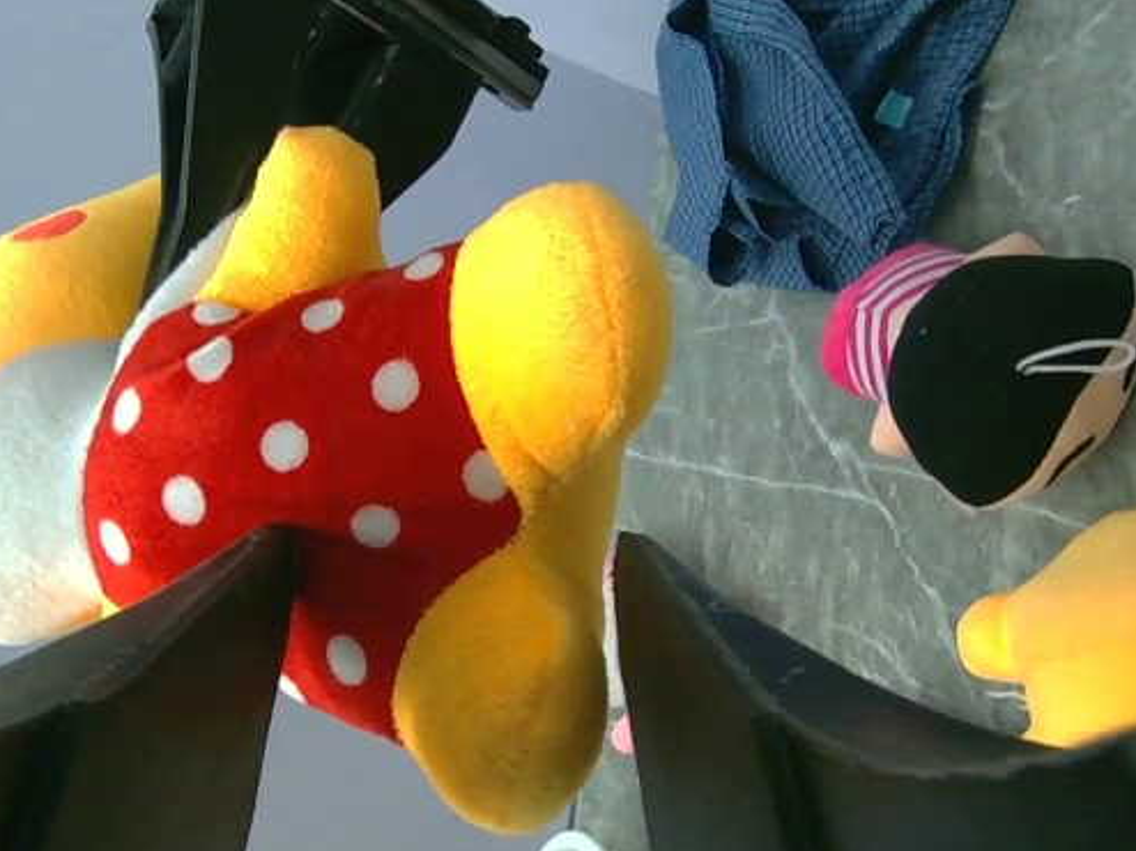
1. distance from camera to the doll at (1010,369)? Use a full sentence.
The distance from the camera to the doll at (1010,369) is 36.9 centimetres.
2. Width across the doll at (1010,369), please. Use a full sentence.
The estimated width of the doll at (1010,369) is 15.2 centimetres.
